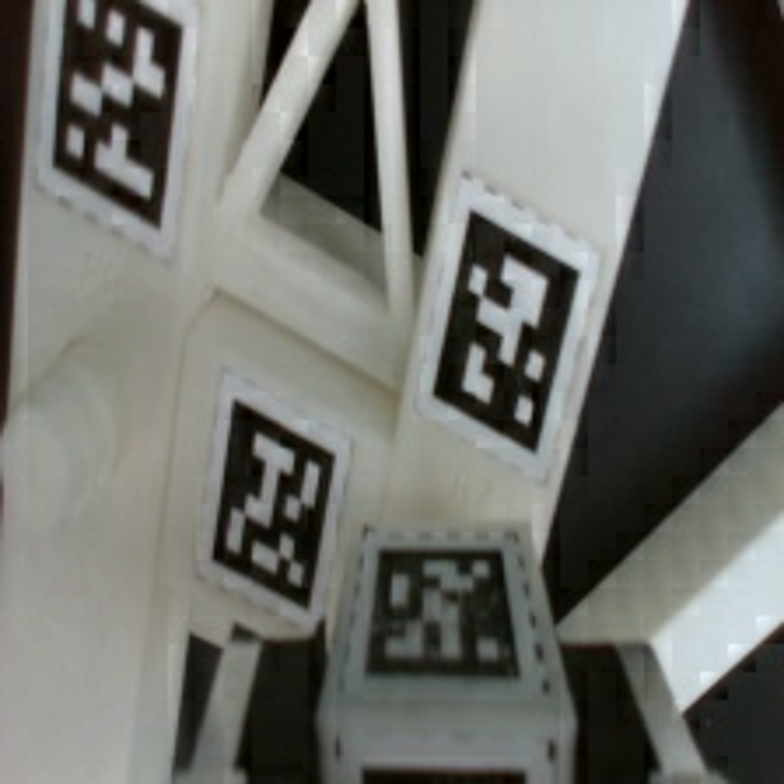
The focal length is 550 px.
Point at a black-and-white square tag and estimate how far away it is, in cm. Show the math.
Location: (512, 292)
Opposite edges: (433, 310), (576, 347)
Size in pixels = sqrt((576 - 433)^2 + (347 - 310)^2) = 148 px
Actual size ≈ 2.7 cm
Distance = focal length * actual size / size in pixels = 550 * 2.7 / 148 = 10.0 cm
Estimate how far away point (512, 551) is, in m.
0.083
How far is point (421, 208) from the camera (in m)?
0.192
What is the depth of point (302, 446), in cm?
11.0
